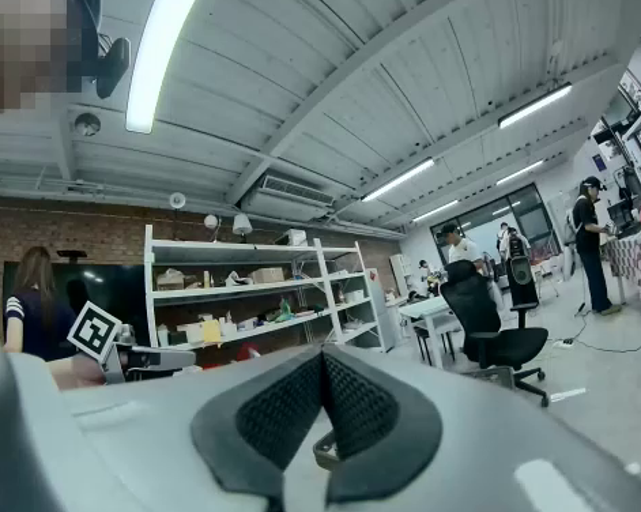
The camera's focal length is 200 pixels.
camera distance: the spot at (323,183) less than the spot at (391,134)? No.
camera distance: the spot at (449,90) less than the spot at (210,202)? Yes.
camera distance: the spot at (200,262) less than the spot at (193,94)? No.
